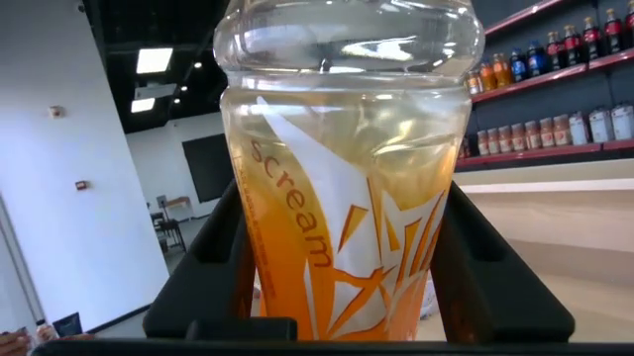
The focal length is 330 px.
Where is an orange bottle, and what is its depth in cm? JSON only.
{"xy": [487, 74], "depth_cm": 208.0}
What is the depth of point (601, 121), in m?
1.720
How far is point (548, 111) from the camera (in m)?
2.032
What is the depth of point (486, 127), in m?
2.343
